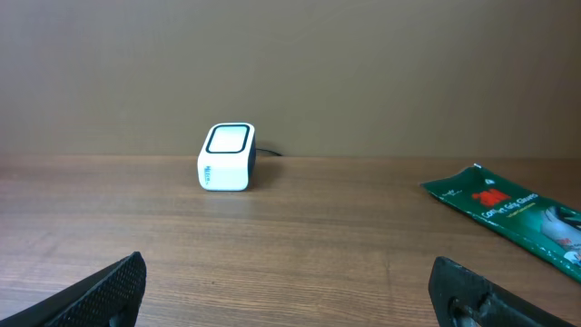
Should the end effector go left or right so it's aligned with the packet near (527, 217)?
Confirmed: right.
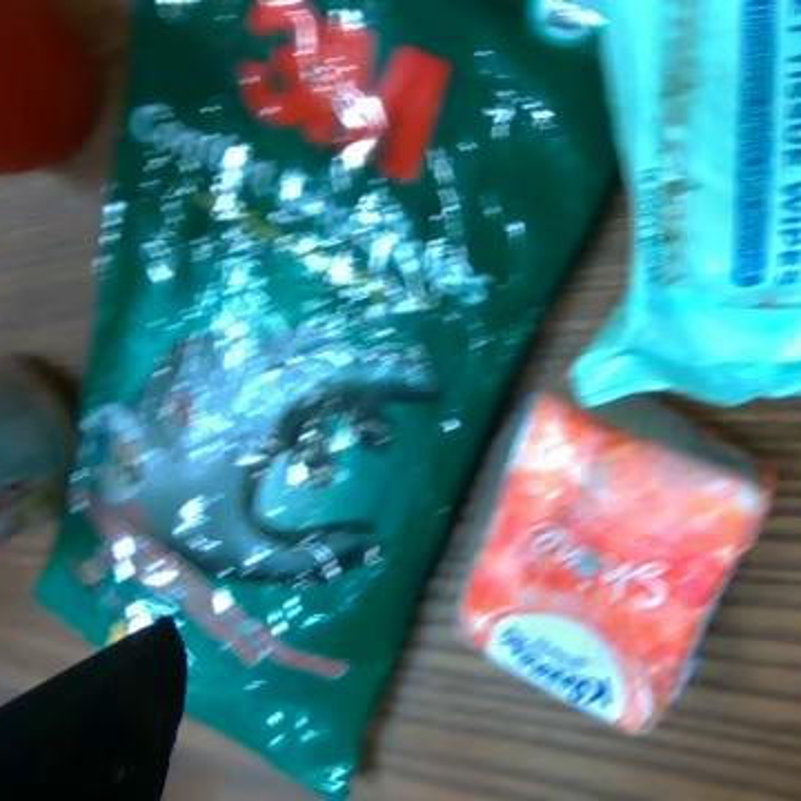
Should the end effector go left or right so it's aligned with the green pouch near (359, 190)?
Confirmed: left.
